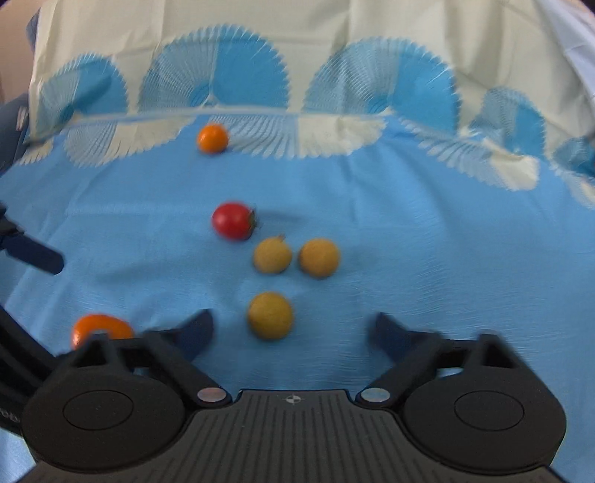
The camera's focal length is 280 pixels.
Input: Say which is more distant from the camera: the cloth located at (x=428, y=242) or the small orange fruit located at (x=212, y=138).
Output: It would be the small orange fruit.
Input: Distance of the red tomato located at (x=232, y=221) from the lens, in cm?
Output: About 20.3 cm from the camera.
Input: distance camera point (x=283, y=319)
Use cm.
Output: Estimated at 14.8 cm.
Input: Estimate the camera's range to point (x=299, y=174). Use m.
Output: It's roughly 0.278 m from the lens.
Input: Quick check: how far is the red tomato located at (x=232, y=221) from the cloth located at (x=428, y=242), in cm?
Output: It comes to 15.4 cm.
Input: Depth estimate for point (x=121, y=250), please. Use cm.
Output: Point (x=121, y=250) sits about 20.0 cm away.
